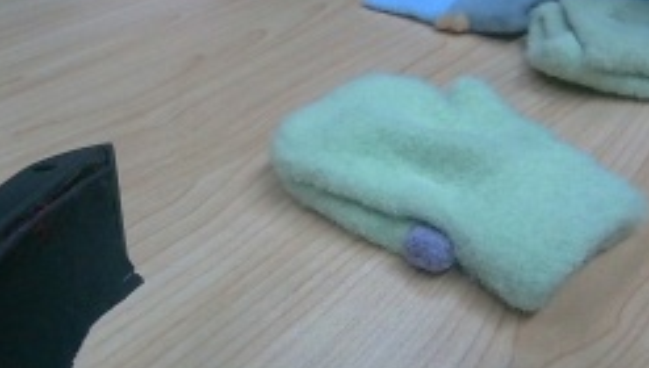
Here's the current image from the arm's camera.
- lens-to-point at x=224, y=190 distance: 21.3 centimeters.
- the point at x=61, y=172 depth estimate: 8.4 centimeters.
- lens-to-point at x=342, y=343 distance: 15.6 centimeters.
